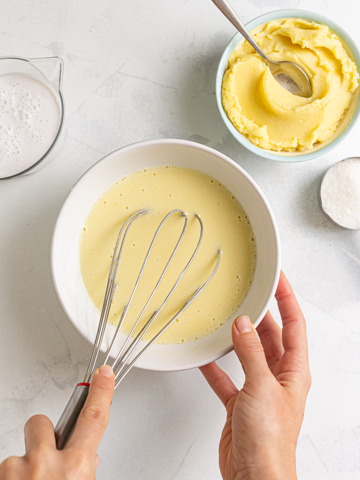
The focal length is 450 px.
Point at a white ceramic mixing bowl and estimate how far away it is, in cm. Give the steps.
Position in the image: (128, 165)
Opposite edges: (55, 227), (280, 263)
Size in the image = √((280 - 55)² + (263 - 227)²) = 228 px
Real size ≈ 20.7 cm
Distance from the camera = focal length · real size / size in the image = 450 · 20.7 / 228 = 40.9 cm
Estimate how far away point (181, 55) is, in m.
0.470
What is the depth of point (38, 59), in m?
0.460
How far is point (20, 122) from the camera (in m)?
0.461
